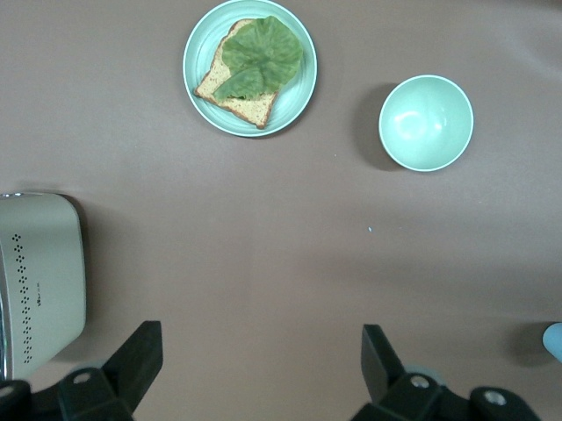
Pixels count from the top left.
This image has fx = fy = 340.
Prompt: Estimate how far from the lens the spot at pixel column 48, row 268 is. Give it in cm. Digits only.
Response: 46.1

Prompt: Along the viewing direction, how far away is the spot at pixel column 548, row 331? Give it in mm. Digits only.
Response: 563

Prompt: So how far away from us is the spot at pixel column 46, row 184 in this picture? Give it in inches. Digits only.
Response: 21.6

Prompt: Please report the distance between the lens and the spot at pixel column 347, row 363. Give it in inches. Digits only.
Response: 23.0

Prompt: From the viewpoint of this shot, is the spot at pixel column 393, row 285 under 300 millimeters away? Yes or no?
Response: No.

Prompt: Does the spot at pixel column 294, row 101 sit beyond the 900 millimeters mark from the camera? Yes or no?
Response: No.

